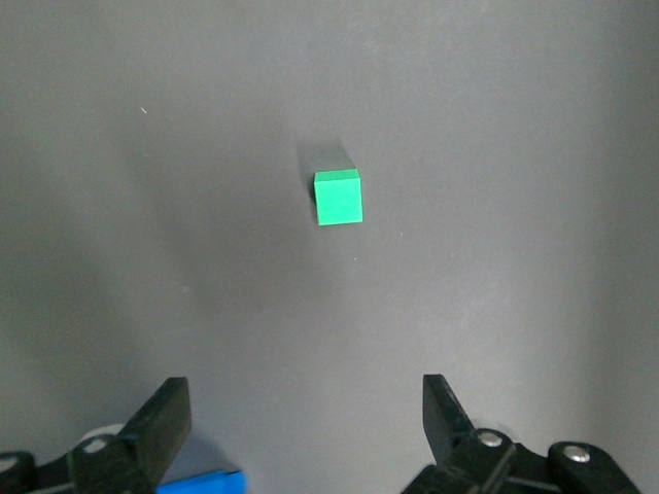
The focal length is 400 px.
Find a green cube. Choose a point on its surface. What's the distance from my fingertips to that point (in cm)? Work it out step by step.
Where the fingertips would meet: at (307, 402), depth ≈ 16.4 cm
Green cube: at (337, 187), depth ≈ 30.3 cm
Ahead = object depth - fingertip depth = 30.3 - 16.4 = 13.9 cm
Right of the fingertips ≈ 1.4 cm
Down from the fingertips ≈ -11.0 cm
Distance = √(ahead² + right² + down²) = √(13.9² + 1.4² + (-11.0)²) = 17.8 cm
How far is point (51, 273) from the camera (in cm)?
36.1
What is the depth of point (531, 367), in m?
0.418
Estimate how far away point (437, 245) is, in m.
0.359
